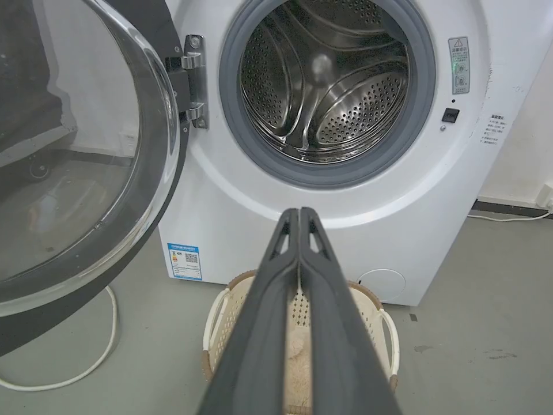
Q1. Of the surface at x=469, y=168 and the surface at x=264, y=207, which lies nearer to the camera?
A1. The surface at x=469, y=168.

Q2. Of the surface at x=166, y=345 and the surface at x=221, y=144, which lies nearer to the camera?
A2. The surface at x=221, y=144.

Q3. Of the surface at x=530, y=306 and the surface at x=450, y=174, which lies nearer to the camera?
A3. The surface at x=450, y=174.

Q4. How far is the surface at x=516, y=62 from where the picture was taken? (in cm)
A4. Approximately 34.8 cm.

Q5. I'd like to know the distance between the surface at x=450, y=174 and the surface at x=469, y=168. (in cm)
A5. Approximately 3.1 cm.

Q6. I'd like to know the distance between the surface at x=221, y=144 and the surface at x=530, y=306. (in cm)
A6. Approximately 90.7 cm.

